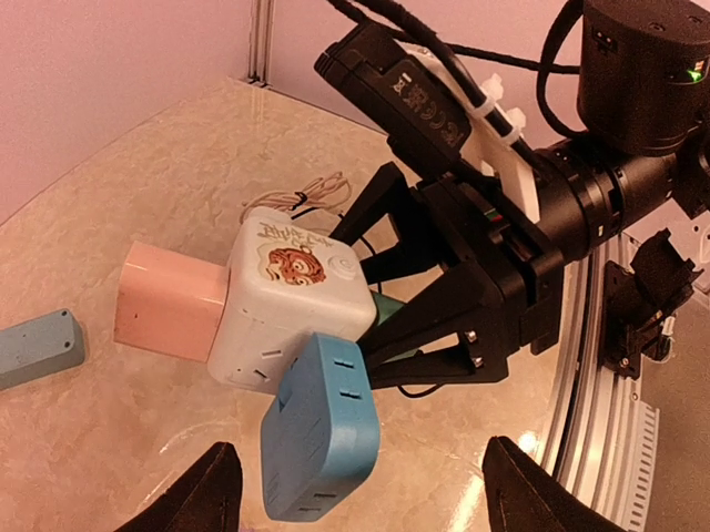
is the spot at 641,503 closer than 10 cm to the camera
No.
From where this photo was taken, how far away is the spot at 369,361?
14.8 cm, roughly.
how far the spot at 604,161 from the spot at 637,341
The distance is about 40.9 cm.
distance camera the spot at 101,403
Approximately 29.0 cm.
